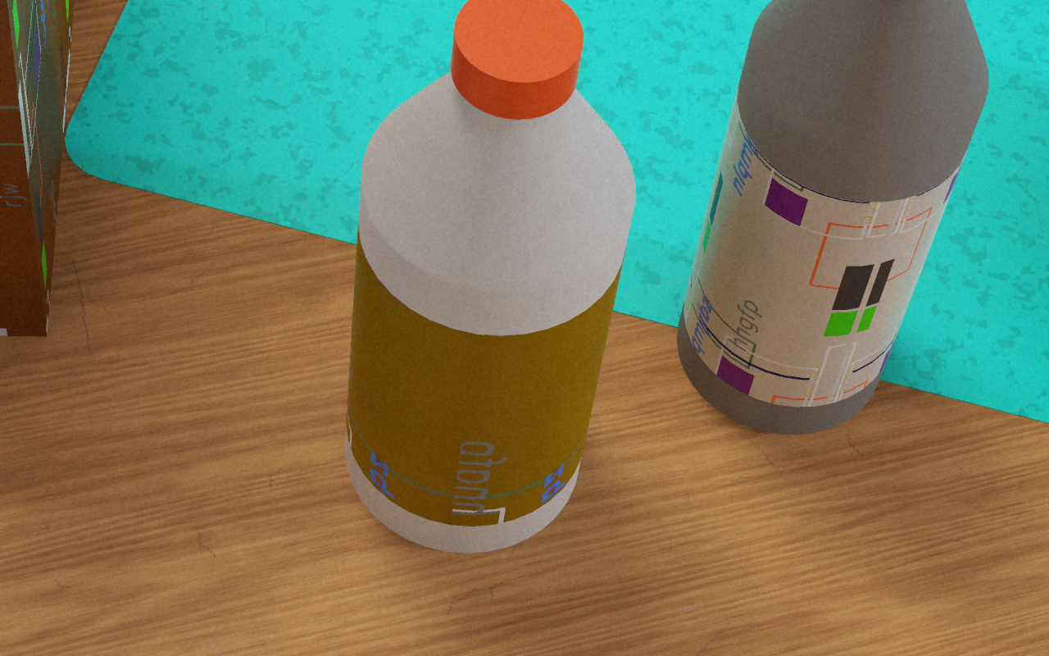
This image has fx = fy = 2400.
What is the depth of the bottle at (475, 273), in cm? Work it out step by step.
True size ≈ 6.7 cm
Opposite edges: (355, 265), (618, 283)
Size in pixels = √((618 - 355)² + (283 - 265)²) = 264 px
Depth = focal length × true size / size in pixels = 2400 × 6.7 / 264 = 60.9 cm
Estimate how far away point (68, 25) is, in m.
0.763
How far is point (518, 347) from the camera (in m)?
0.597
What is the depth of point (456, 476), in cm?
64.6
